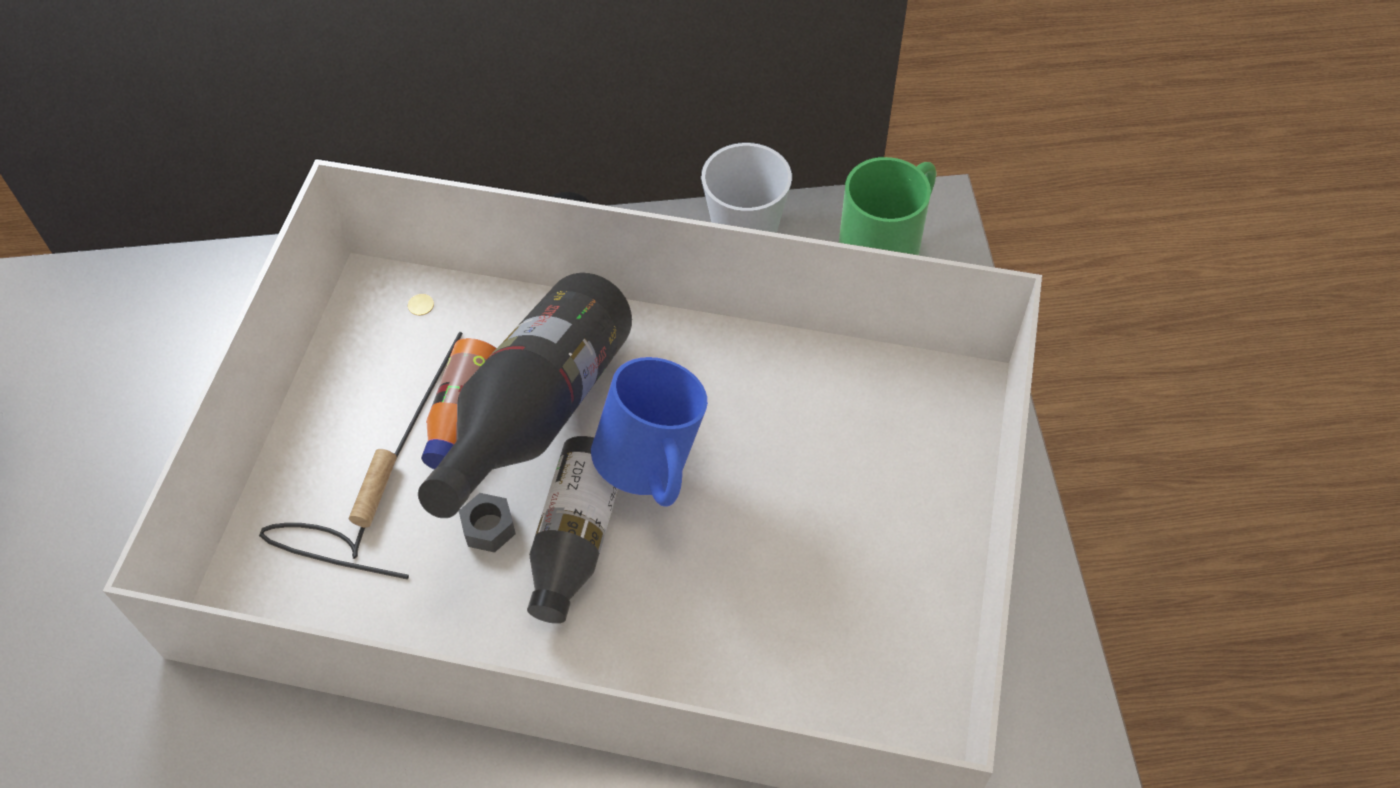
Q: Of the bottle @ (530,386) and the cup @ (746,186), which one is farther from the camera?
A) the bottle
B) the cup
A: B
Q: Determine whether the spot at (1380,122) is positioned farther from the camera than the cylinder @ (372,488).
A) Yes
B) No
A: A
Q: Now determine: the spot at (839,49) or the spot at (528,442), which is farther from the camera?
A) the spot at (528,442)
B) the spot at (839,49)
A: B
Q: So how far away from us is the spot at (1332,431) in this picture?
A) 6.1 ft
B) 21.1 ft
C) 11.4 ft
A: A
Q: Kindly provide the distance between the spot at (288,196) and the cylinder @ (372,488).
A) 1.3 ft
B) 2.3 ft
C) 0.7 ft
D) 4.3 ft
A: B
Q: Estimate depth: the spot at (288,196).
A) 7.9 ft
B) 11.4 ft
C) 16.6 ft
D) 5.4 ft
A: D
